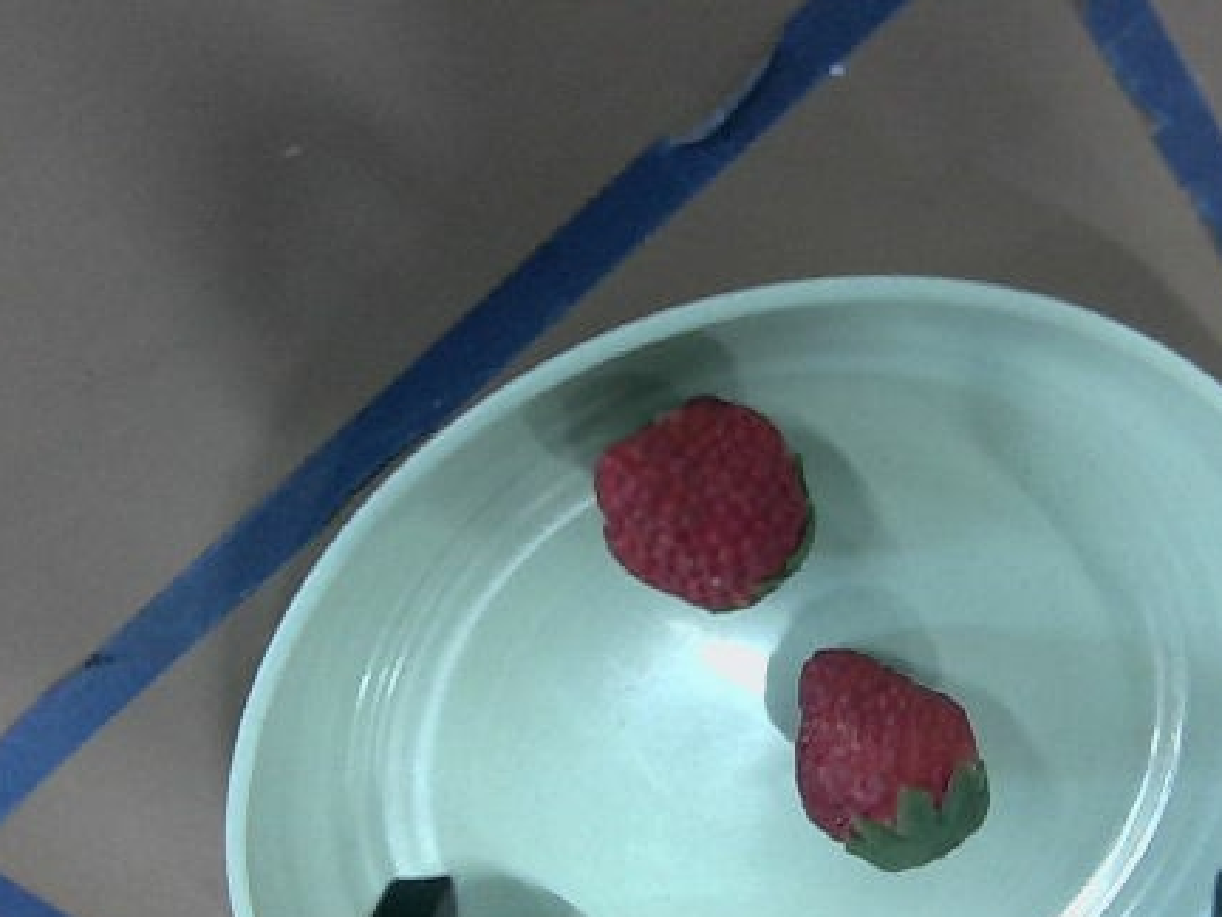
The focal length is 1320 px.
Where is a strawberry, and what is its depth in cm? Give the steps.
Location: (700, 491)
Endpoints: (653, 420), (759, 597)
Apparent span = √((759 - 653)² + (597 - 420)²) = 206 px
Physical span ≈ 3.2 cm
Depth = focal length × physical span / apparent span = 1320 × 3.2 / 206 = 20.5 cm
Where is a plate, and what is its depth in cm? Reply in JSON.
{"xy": [1065, 530], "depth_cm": 22.7}
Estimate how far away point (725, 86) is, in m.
0.192
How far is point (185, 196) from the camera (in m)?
0.186
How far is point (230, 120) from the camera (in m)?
0.183
